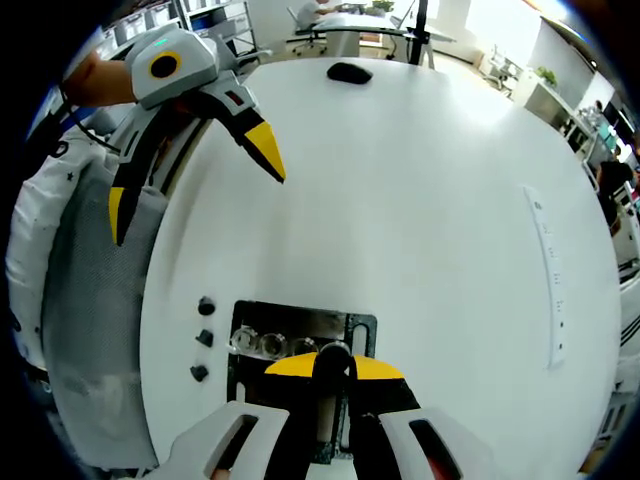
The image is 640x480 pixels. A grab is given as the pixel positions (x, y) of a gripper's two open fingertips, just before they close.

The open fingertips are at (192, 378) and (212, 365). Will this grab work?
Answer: Yes

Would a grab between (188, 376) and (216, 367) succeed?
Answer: Yes

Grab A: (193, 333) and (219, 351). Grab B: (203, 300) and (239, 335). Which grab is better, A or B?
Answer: A

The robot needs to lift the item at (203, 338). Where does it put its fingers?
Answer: [[192, 325], [224, 353]]

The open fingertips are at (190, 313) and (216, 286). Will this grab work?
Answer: No

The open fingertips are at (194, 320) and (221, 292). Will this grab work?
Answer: Yes

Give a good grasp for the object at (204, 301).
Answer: [[196, 305], [223, 306]]

